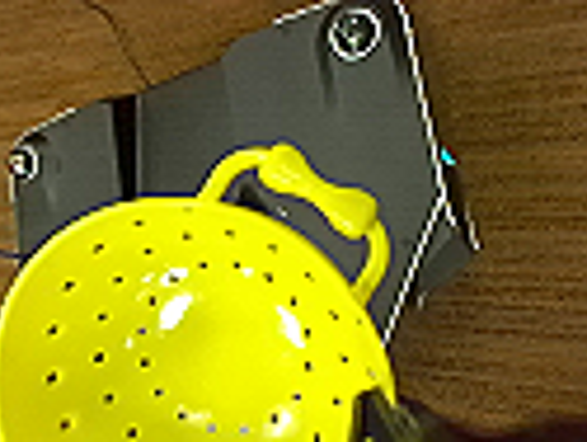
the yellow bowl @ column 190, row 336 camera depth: 6.0 in.
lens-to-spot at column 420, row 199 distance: 17.0 in.
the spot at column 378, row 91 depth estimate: 17.8 in.
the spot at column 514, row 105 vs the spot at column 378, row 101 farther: The spot at column 514, row 105.
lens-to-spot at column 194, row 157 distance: 23.8 in.
